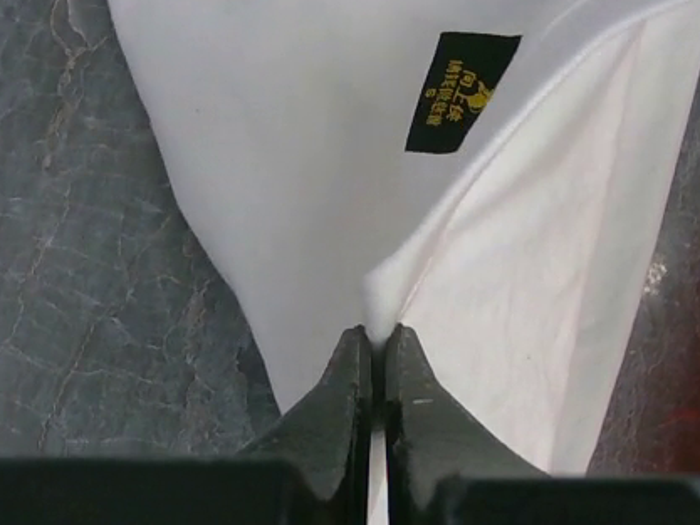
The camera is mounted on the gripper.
<question>What's the straight distance from the spot at (274, 411) over to the spot at (390, 218)? (Unit: inches) A rough figure will do.</question>
<answer>4 inches</answer>
<question>Using depth, how far is the spot at (694, 473) from the spot at (197, 317)? (Unit: inches) A rough figure will do.</question>
<answer>10 inches</answer>
<question>Depth of the spot at (297, 198) from the viewer? (Unit: inches) A rough figure will do.</question>
<answer>11 inches</answer>
<question>From this vantage point, how far off is the spot at (197, 317)? (Unit: inches) A rough figure will do.</question>
<answer>11 inches</answer>
<question>What distance separates the spot at (694, 473) from the camera? (Unit: inches) A rough figure will do.</question>
<answer>12 inches</answer>
<question>What is the depth value of the spot at (420, 12)? (Unit: inches) A rough figure will do.</question>
<answer>11 inches</answer>
<question>What distance separates the spot at (596, 84) from the camera? (Unit: inches) A rough figure will do.</question>
<answer>10 inches</answer>
